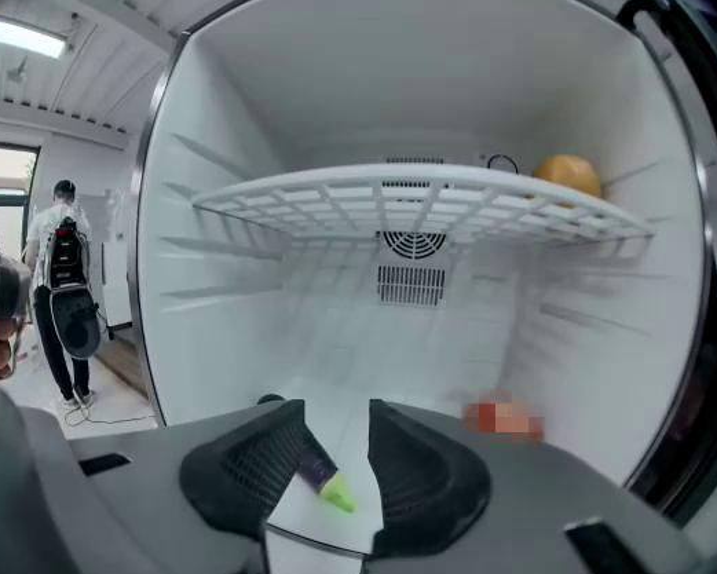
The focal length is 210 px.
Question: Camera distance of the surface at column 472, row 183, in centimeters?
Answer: Roughly 9.8 centimeters.

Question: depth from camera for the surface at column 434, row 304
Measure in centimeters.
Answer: Depth: 26.9 centimeters.

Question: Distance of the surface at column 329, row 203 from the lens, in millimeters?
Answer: I'd say 149 millimeters.

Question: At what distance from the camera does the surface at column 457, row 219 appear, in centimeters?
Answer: Estimated at 17.2 centimeters.

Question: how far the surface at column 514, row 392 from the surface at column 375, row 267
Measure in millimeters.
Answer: roughly 254 millimeters

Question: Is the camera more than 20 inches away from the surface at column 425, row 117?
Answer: no

